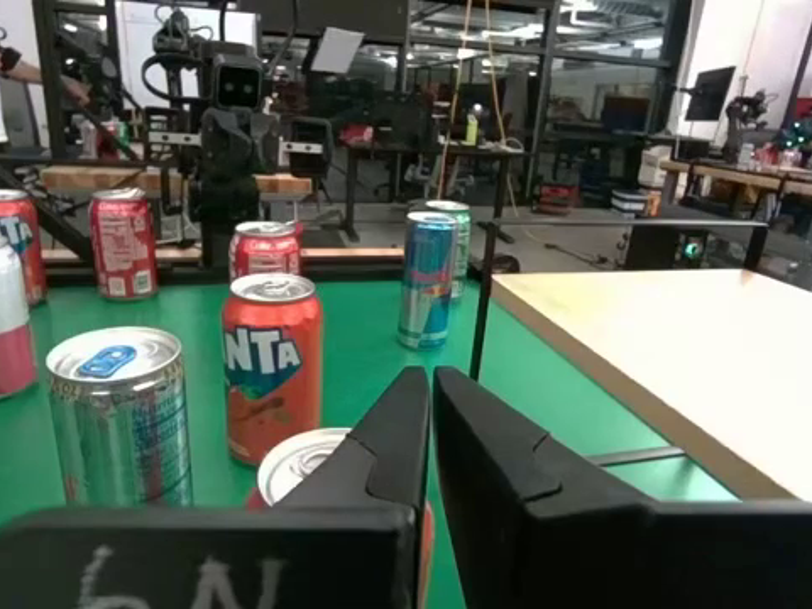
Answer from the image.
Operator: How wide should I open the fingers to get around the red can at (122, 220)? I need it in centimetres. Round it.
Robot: approximately 6 cm
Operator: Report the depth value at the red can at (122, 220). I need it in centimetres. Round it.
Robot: approximately 61 cm
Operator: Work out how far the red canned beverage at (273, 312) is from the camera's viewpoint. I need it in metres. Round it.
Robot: approximately 0.33 m
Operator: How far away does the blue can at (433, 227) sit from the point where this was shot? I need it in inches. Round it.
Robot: approximately 21 in
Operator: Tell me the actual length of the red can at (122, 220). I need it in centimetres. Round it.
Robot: approximately 12 cm
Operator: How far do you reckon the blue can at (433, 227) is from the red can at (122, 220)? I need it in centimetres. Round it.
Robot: approximately 35 cm
